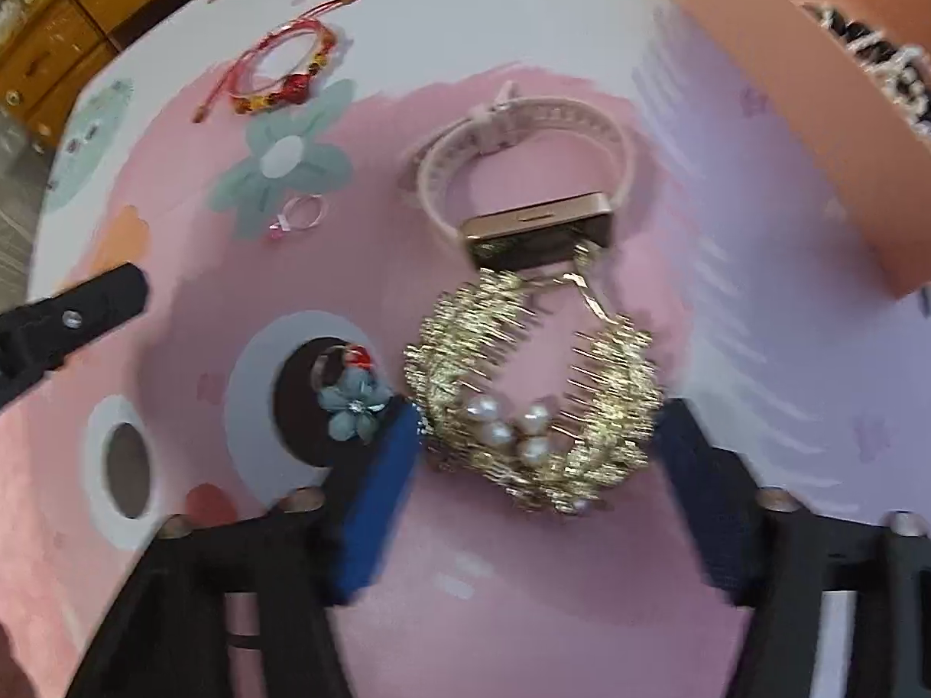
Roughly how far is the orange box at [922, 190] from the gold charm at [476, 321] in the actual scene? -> Roughly 14.4 centimetres
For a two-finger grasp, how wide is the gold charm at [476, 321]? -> Roughly 6.5 centimetres
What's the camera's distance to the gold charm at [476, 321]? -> Roughly 13.9 centimetres
